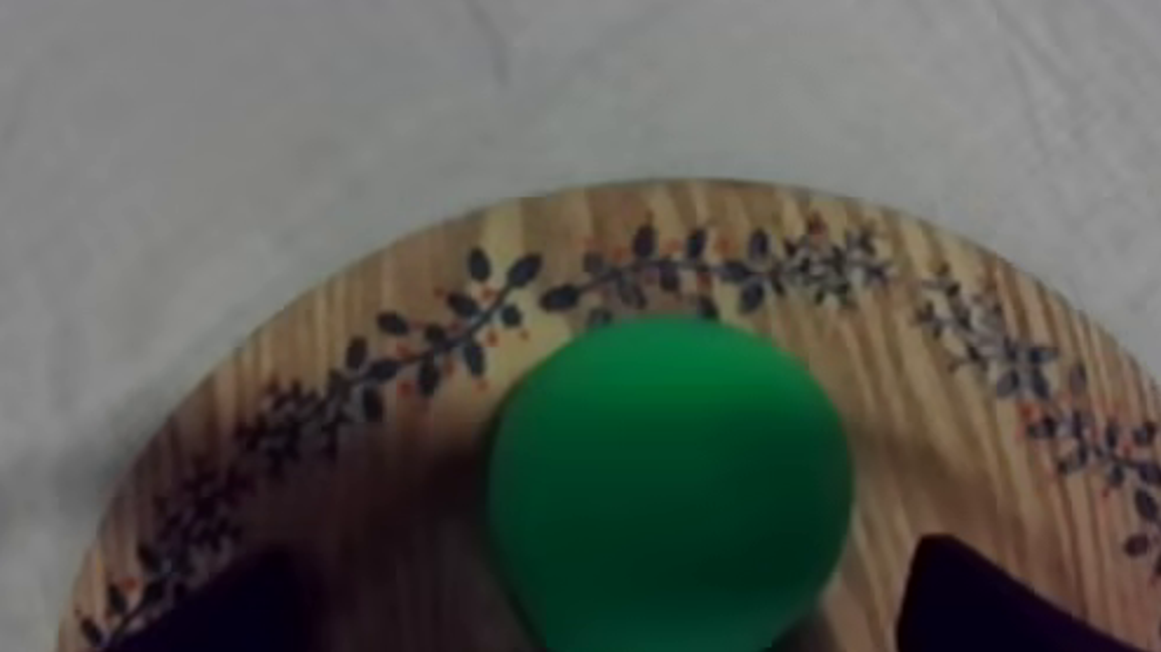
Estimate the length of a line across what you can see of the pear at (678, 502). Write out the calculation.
Real span ≈ 7.3 cm
Endpoints: (509, 586), (839, 423)
Span in pixels = √((839 − 509)² + (586 − 423)²) = 368 px
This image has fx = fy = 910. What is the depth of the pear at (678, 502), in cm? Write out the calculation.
Distance = focal length × real span ÷ span in pixels = 910 × 7.3 ÷ 368 = 18.1 cm
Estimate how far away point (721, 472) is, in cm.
17.2
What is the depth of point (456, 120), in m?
0.242
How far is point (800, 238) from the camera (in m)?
0.217
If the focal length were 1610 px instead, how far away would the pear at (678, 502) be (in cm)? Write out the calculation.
Distance = focal length × real span ÷ span in pixels = 1610 × 7.3 ÷ 368 = 31.9 cm
